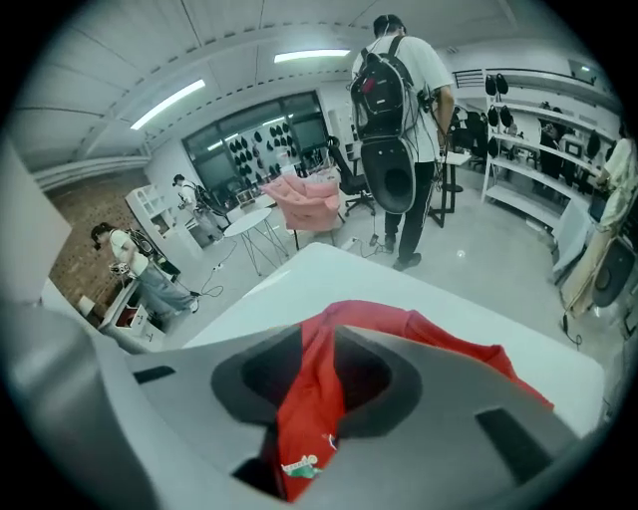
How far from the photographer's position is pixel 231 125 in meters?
2.698

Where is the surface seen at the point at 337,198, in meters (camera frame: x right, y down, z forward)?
(0.236, -0.638, 1.711)

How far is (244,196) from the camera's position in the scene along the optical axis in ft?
11.557

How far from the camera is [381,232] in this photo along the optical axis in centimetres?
168.3

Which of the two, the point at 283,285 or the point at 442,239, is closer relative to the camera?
the point at 283,285

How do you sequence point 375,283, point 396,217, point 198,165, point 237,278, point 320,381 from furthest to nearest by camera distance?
1. point 198,165
2. point 237,278
3. point 396,217
4. point 375,283
5. point 320,381

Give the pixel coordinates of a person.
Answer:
[424, 71]

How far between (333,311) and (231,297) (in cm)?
172.2

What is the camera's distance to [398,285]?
267 mm

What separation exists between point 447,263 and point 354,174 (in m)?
1.846

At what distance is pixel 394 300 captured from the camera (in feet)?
0.810

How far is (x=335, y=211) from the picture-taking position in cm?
160.8

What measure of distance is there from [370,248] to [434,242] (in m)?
0.679

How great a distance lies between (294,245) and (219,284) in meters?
1.165

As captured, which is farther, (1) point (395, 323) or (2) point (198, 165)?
(2) point (198, 165)

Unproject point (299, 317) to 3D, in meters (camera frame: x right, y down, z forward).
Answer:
(-0.035, 0.125, 0.276)

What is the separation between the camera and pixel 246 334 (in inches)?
10.72

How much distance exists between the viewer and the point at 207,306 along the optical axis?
1537 mm

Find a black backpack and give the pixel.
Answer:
(384, 111)
